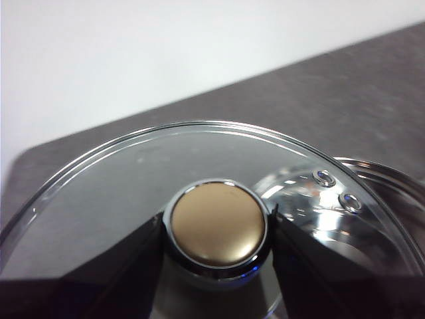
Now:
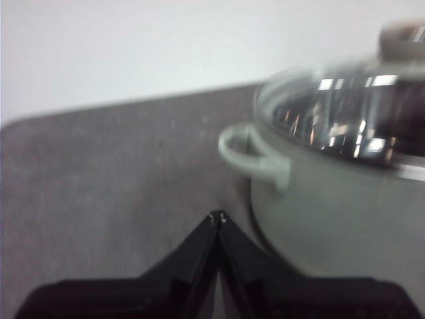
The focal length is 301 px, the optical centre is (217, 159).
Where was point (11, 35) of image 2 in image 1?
[10, 98]
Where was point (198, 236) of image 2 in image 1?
on the gripper
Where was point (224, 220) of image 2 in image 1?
on the gripper
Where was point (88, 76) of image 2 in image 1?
[88, 116]
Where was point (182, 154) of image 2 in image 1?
hidden
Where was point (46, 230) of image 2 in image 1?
hidden
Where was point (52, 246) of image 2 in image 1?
out of view
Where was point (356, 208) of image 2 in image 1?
out of view
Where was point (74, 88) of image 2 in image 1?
[78, 128]
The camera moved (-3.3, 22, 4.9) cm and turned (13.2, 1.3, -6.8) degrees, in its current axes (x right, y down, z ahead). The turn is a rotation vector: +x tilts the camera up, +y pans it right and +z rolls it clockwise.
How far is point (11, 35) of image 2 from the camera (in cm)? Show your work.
In image 1: (10, 98)
Lens distortion: small
With the camera's turn undone = (10, 98) rotated by (-13.2, -1.3, 6.8) degrees = (10, 144)
Shift in y = 144 − 35 = 109 px
Pixels from centre = 144 − 159 = -15 px
Depth = (focal length × move down − pixels from centre × move ahead) / shift = (301 × 22 − (-15) × 4.9) / 109 = (6622 − (-73.5)) / 109 = 6695.5 / 109 = 61.4 cm
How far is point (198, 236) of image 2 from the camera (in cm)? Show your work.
In image 1: it moves with the camera, so can't triangulate
Depth by eye ≈ 10.5 cm
